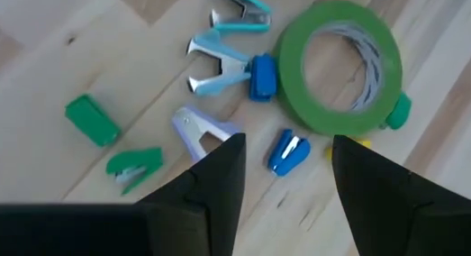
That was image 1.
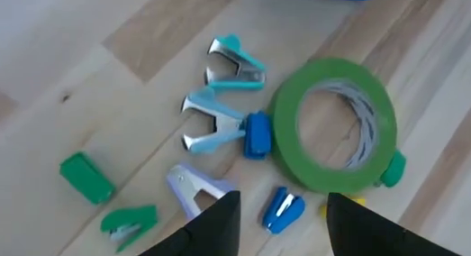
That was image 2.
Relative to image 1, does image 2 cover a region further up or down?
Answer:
up
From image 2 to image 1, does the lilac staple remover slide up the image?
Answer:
yes
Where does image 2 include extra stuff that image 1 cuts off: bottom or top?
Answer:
top
